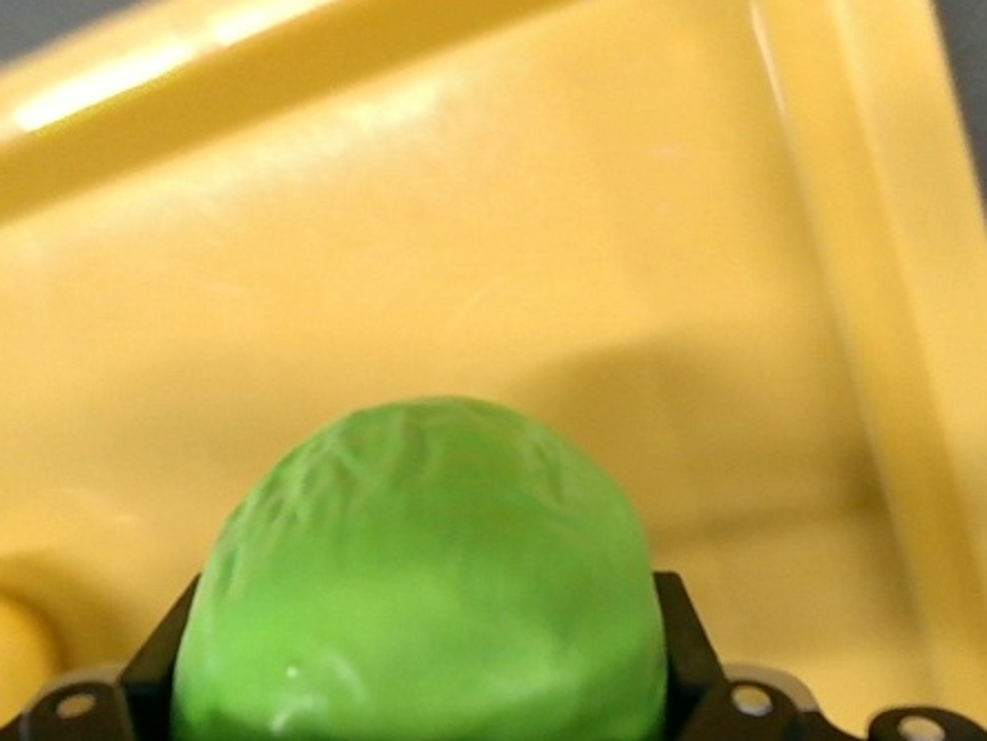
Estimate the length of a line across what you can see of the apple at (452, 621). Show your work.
Actual size ≈ 6.3 cm
Opposite edges: (188, 621), (662, 621)
Size in the image = 662 - 188 = 474 px
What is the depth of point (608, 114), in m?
0.174
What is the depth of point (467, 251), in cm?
18.6
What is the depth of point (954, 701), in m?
0.183
